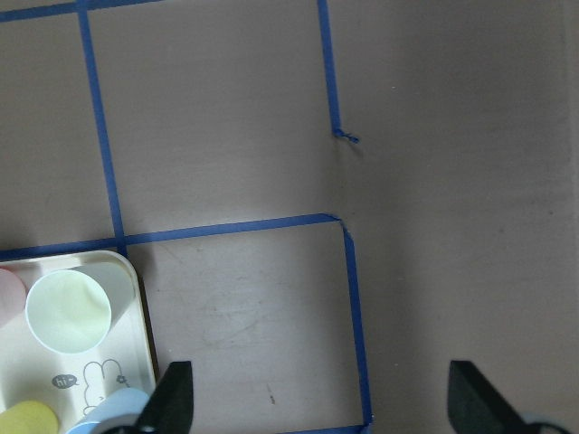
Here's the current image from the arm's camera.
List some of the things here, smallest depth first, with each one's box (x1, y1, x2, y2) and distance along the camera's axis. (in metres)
blue tape: [318, 0, 359, 144]; 0.405 m
light blue cup: [66, 388, 149, 434]; 0.410 m
pink cup: [0, 269, 26, 327]; 0.411 m
light green cup: [25, 262, 135, 354]; 0.421 m
blue tape: [342, 222, 373, 426]; 0.433 m
blue tape: [0, 238, 117, 260]; 0.434 m
white tray: [0, 250, 155, 433]; 0.451 m

